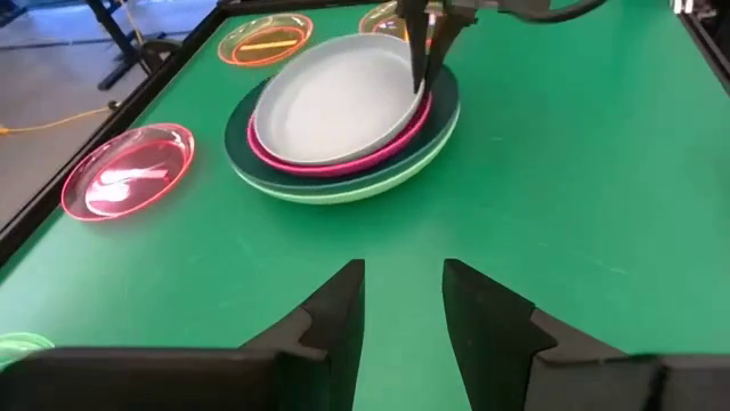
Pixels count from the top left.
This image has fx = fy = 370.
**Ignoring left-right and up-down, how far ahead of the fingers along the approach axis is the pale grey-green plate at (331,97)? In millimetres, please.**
327 mm

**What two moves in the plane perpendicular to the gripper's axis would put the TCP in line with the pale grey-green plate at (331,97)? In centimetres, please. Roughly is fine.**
left 5 cm, up 3 cm

